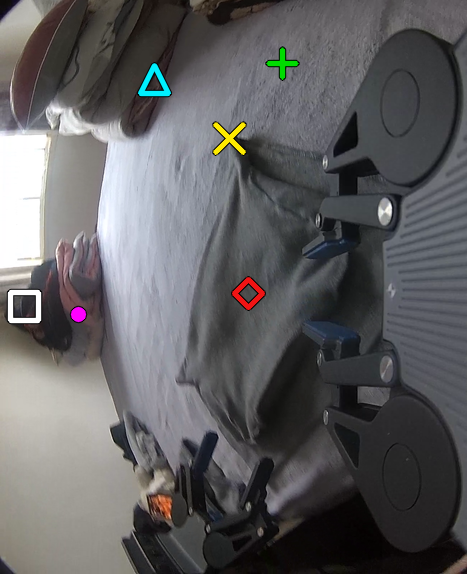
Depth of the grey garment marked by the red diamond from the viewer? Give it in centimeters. 29 centimeters.
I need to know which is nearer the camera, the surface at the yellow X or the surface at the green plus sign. The surface at the green plus sign.
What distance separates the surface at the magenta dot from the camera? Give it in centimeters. 121 centimeters.
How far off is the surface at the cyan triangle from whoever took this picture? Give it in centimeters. 54 centimeters.
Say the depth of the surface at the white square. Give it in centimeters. 123 centimeters.
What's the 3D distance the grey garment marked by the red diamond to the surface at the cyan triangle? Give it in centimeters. 69 centimeters.
